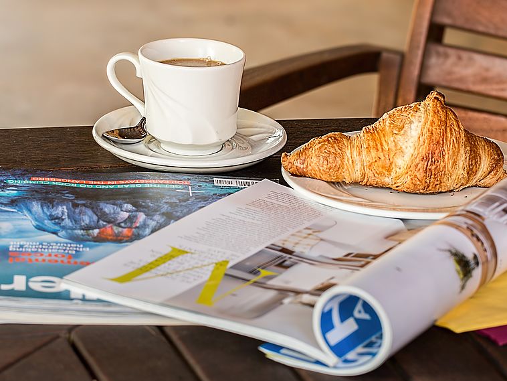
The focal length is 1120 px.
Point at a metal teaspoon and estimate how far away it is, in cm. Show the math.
Position in the image: (128, 133)
Edges: (104, 136), (146, 130)
Span in pixels = sqrt((146 - 104)**2 + (136 - 130)**2) = 42 px
Real span ~ 3.4 cm
Depth = focal length * real span / span in pixels = 1120 * 3.4 / 42 = 90.7 cm
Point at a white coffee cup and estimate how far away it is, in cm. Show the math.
Position in the image: (186, 93)
Edges: (121, 53), (235, 132)
Span in pixels = sqrt((235 - 121)**2 + (132 - 53)**2) = 139 px
Real span ~ 10.4 cm
Depth = focal length * real span / span in pixels = 1120 * 10.4 / 139 = 83.8 cm
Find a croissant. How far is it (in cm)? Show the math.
Position in the image: (404, 153)
Edges: (281, 157), (500, 151)
Span in pixels = sqrt((500 - 281)**2 + (157 - 151)**2) = 219 px
Real span ~ 15.8 cm
Depth = focal length * real span / span in pixels = 1120 * 15.8 / 219 = 80.8 cm
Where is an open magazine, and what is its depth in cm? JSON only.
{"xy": [322, 268], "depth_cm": 70.4}
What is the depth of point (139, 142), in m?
0.883
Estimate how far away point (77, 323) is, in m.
0.655
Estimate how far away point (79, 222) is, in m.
0.747
